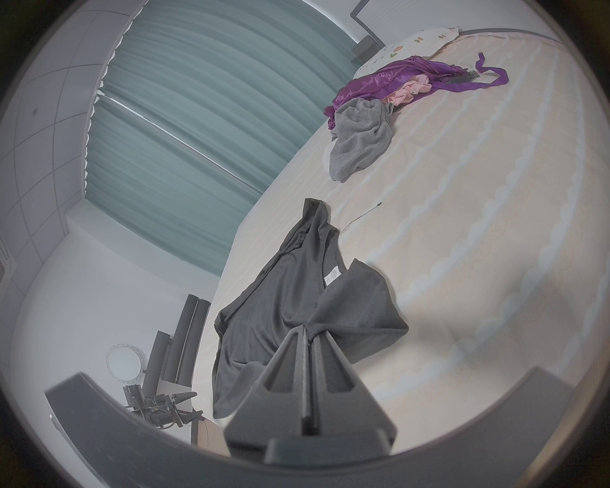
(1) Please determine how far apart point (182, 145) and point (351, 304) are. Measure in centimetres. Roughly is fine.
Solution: 194 centimetres
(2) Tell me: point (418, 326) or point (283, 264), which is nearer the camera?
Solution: Point (418, 326)
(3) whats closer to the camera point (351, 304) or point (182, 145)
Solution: Point (351, 304)
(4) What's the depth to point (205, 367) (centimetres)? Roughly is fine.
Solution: 51 centimetres
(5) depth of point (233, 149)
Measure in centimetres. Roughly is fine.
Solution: 136 centimetres
